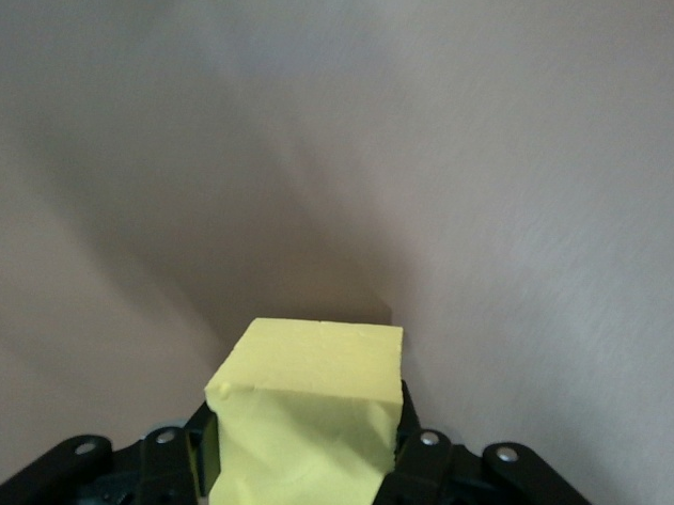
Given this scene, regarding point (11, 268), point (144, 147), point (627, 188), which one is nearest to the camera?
point (627, 188)

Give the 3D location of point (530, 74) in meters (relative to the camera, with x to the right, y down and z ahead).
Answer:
(0.071, -0.066, 0.152)

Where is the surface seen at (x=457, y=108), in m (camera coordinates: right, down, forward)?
(0.046, -0.055, 0.158)

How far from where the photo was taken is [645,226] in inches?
6.22

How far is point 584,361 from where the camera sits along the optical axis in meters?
0.174

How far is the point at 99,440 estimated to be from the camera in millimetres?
109

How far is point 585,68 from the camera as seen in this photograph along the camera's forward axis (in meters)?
0.149

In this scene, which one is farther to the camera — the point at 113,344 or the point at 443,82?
the point at 113,344

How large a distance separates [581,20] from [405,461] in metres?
0.157

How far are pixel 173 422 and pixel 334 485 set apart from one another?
127 millimetres

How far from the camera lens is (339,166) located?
0.169m

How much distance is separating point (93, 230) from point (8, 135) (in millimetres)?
56

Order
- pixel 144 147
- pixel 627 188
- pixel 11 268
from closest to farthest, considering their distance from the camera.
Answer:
pixel 627 188 < pixel 144 147 < pixel 11 268

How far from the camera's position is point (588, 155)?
15.5 centimetres

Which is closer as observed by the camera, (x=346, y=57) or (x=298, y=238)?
(x=346, y=57)

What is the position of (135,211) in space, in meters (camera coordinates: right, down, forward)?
(-0.092, -0.018, 0.188)

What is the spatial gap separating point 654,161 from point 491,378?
0.106 m

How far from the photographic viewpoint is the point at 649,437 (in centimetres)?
17.8

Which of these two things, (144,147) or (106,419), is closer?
(144,147)

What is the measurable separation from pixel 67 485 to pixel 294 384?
0.188 ft

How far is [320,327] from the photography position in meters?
0.155

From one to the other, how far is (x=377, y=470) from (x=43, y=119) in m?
0.200

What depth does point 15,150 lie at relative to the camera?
0.624 ft
